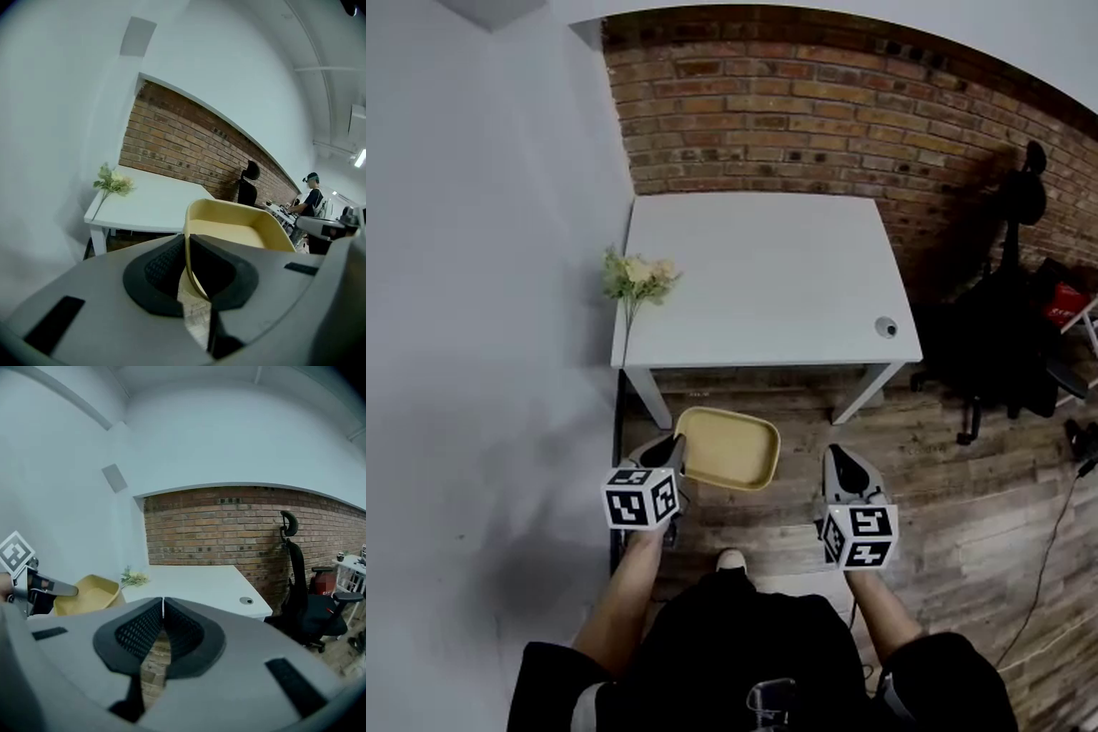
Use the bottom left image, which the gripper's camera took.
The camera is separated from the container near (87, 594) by 19.2cm.
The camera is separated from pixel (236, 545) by 92.3cm.
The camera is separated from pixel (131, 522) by 79.7cm.
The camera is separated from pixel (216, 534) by 93.1cm.
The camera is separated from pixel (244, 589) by 55.5cm.
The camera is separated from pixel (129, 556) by 84.2cm.
